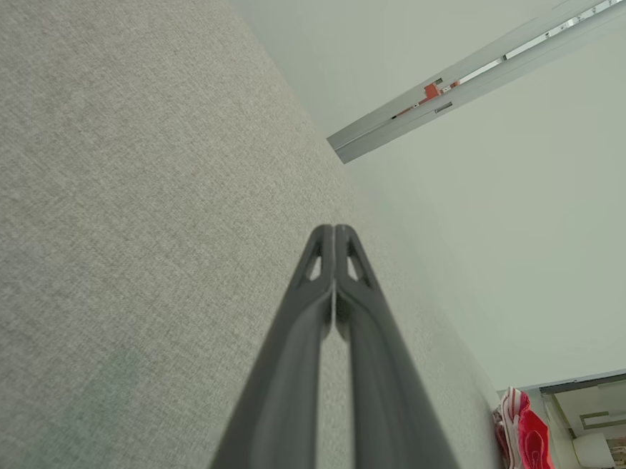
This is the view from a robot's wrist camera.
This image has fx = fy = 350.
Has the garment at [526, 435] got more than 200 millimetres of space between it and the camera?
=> yes
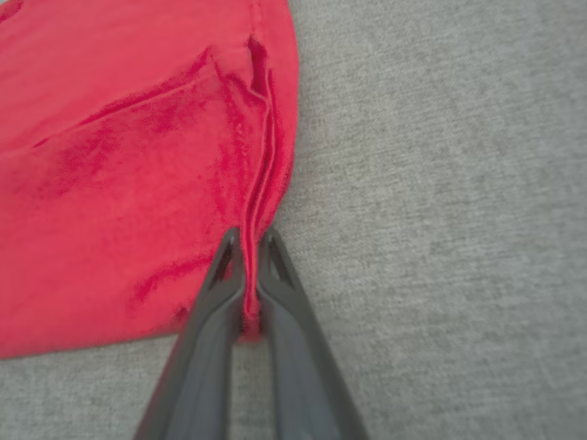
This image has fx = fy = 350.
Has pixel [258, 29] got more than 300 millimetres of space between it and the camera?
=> no
